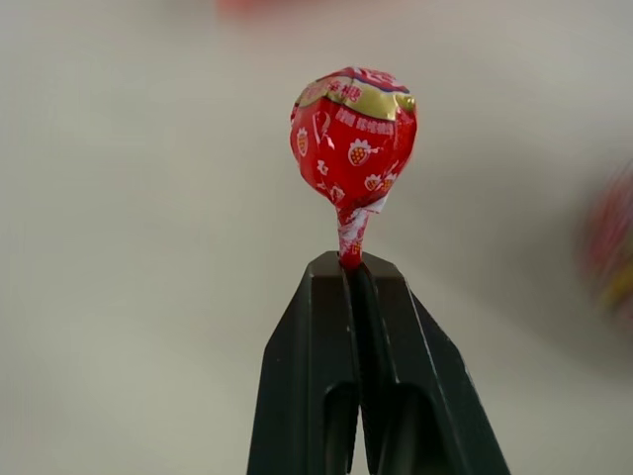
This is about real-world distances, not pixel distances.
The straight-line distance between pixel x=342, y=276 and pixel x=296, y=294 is 1.0 centimeters.
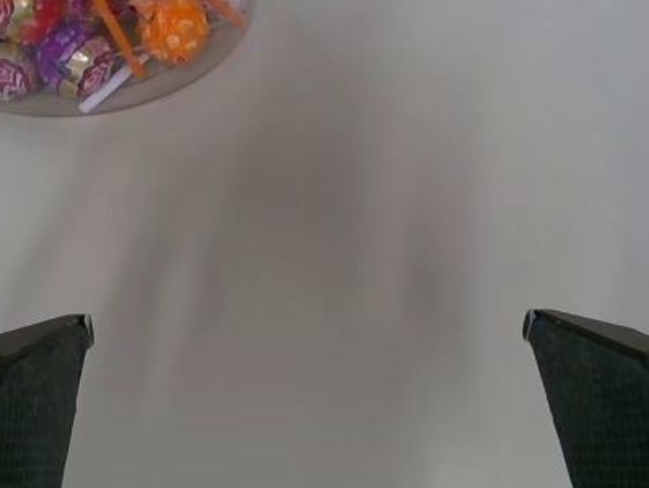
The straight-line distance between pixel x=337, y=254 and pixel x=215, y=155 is 5.9 centimeters.
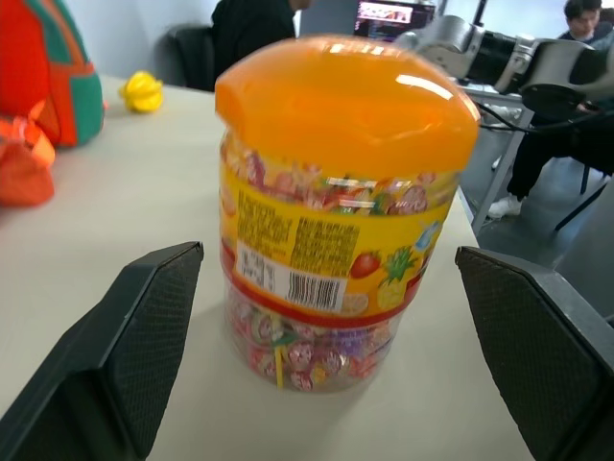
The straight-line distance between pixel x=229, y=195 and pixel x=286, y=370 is 9.3 centimeters.
